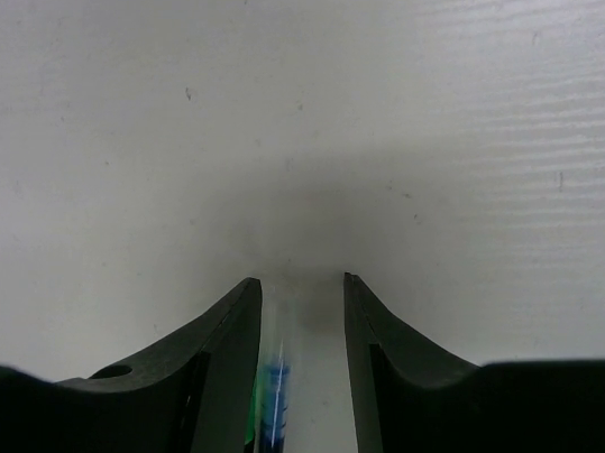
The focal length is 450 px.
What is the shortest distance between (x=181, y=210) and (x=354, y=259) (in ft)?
0.214

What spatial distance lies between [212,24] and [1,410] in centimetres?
13.3

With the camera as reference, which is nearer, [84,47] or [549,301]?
[549,301]

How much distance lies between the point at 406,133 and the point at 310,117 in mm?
31

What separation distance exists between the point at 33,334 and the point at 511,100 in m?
0.214

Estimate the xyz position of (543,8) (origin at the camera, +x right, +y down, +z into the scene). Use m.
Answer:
(0.065, -0.058, 0.116)

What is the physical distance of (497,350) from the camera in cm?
14.3

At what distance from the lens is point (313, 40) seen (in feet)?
0.441

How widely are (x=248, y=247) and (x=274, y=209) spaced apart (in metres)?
0.018

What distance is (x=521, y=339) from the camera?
0.460 ft

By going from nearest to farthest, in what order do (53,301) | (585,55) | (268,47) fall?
1. (585,55)
2. (268,47)
3. (53,301)

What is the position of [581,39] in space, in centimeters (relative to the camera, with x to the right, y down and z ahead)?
(7.5, -5.0, 11.5)

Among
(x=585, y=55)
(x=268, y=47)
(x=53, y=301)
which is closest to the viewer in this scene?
(x=585, y=55)

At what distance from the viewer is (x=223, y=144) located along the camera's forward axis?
0.151 metres

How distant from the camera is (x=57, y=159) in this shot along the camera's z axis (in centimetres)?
17.2

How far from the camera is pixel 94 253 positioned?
17.9 cm

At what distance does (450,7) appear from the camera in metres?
0.122

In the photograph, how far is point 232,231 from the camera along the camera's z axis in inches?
6.27

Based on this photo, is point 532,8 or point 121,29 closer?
point 532,8

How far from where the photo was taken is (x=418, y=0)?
124 mm

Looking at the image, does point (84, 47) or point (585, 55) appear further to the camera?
point (84, 47)

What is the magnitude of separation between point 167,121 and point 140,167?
21mm

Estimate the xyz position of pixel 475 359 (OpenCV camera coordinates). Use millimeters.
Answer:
(58, 45, 146)
